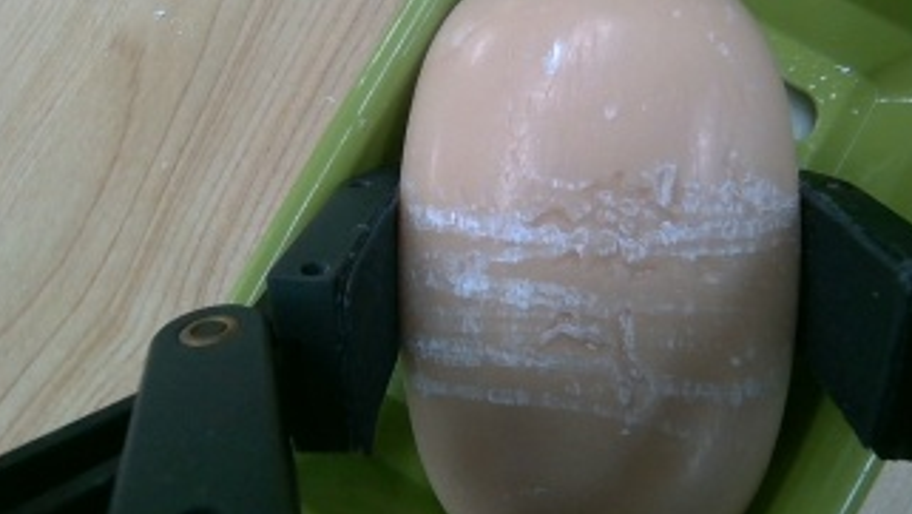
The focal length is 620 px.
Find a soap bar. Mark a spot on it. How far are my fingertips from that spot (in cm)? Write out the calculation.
Where the fingertips would meet: pixel (583, 212), depth ≈ 11.2 cm
Soap bar: pixel (600, 211), depth ≈ 6.9 cm
Ahead = object depth − fingertip depth = 6.9 − 11.2 = -4.3 cm
Right of the fingertips ≈ -0.2 cm
Down from the fingertips ≈ -0.1 cm
Distance = √(ahead² + right² + down²) = √((-4.3)² + (-0.2)² + (-0.1)²) = 4.3 cm
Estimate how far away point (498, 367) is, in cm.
7.2
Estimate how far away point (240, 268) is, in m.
0.129
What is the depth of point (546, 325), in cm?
7.0
